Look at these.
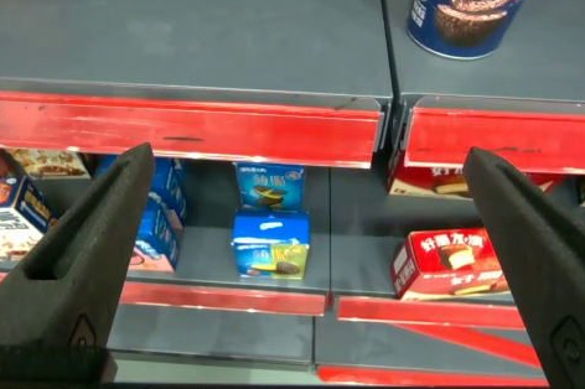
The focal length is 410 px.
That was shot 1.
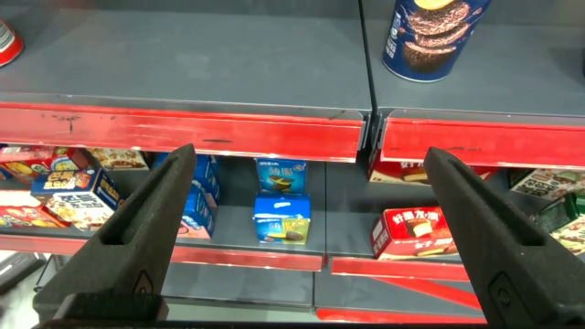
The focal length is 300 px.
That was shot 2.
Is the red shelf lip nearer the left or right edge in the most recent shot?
left

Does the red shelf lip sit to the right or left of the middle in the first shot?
left

